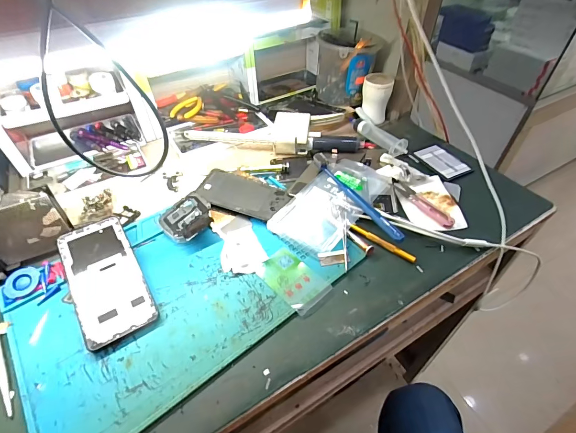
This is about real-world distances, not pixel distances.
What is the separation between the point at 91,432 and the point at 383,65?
719mm

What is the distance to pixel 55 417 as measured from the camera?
0.30 metres

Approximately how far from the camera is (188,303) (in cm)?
37.9

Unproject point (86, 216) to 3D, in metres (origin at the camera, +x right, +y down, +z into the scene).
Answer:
(-0.294, 0.000, 0.476)

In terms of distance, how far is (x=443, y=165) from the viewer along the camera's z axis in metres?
0.54

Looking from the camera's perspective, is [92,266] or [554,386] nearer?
[92,266]

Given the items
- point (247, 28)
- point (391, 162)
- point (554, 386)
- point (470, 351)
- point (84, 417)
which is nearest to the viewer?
point (84, 417)

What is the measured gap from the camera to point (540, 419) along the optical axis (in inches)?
40.48

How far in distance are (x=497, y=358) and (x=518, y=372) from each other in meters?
0.07

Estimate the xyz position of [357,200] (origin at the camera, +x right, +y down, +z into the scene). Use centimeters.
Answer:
(9.9, -2.2, 46.3)

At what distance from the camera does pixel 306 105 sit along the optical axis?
70.6 centimetres

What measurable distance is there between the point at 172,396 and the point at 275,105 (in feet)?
1.90

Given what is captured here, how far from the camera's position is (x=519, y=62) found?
39.50 inches

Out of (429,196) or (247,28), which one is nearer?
(429,196)

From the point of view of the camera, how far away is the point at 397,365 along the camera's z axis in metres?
1.06

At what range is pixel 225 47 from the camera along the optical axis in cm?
59.7

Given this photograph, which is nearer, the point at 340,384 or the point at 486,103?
the point at 340,384

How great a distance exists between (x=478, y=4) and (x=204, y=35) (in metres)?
1.48

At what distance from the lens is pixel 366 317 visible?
36.5cm

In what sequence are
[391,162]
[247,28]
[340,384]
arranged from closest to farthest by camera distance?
[340,384] < [391,162] < [247,28]

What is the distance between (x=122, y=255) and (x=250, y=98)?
0.42 meters

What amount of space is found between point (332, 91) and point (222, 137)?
24.8 cm

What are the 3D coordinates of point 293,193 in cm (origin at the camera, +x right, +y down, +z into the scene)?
(0.9, -3.4, 49.0)
